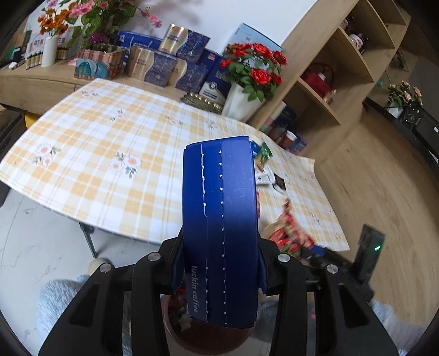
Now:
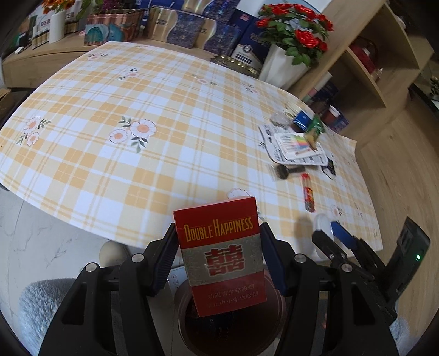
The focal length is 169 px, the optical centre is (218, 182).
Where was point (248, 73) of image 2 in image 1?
[213, 109]
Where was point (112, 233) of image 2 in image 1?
[117, 229]
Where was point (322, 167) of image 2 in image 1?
[273, 184]
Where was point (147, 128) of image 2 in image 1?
[135, 161]
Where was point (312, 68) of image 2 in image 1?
[267, 100]
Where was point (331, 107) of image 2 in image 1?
[287, 132]
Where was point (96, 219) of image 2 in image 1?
[105, 220]
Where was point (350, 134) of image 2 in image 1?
[309, 153]
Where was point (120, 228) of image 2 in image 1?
[122, 226]
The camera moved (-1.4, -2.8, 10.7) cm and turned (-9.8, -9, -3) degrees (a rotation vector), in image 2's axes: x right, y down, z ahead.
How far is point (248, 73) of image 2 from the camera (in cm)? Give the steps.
Same point in image 1: (213, 109)
Lens distortion: too large to triangulate
Depth by eye ≈ 61.7 cm
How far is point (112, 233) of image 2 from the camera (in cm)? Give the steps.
Same point in image 1: (117, 229)
Lens distortion: too large to triangulate
Depth by eye ≈ 14.0 cm
